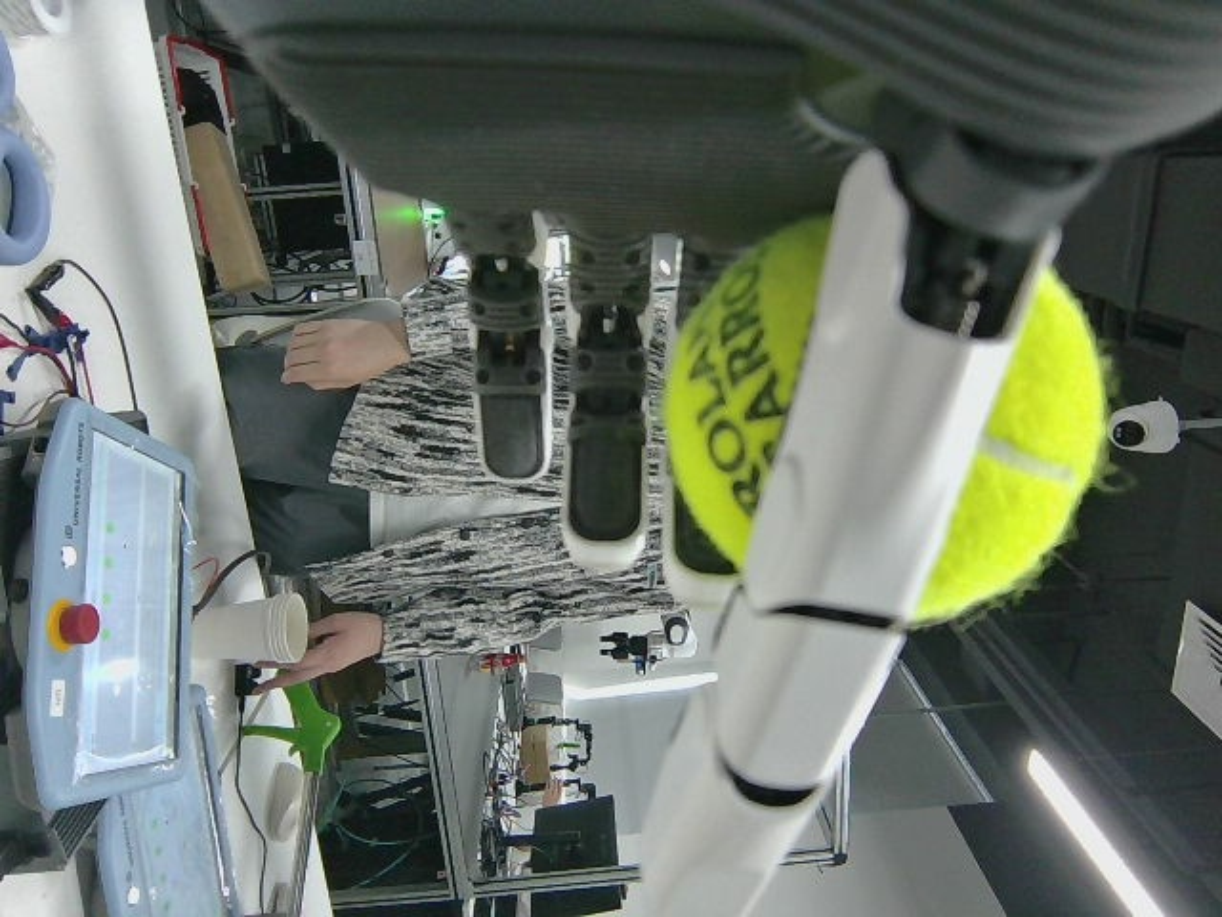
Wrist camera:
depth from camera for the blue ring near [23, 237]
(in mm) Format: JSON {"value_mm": 630}
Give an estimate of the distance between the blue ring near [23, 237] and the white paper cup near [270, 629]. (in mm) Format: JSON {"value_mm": 517}
